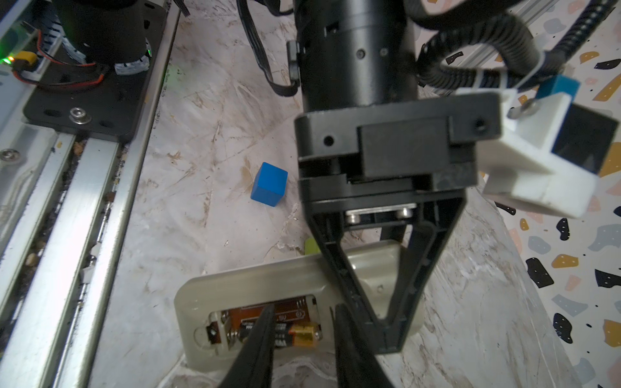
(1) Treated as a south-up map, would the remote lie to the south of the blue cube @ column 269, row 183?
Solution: No.
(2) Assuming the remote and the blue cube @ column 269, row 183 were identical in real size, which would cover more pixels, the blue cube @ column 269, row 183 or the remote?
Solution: The remote.
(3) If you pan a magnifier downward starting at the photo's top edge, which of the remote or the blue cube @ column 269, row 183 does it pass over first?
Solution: The blue cube.
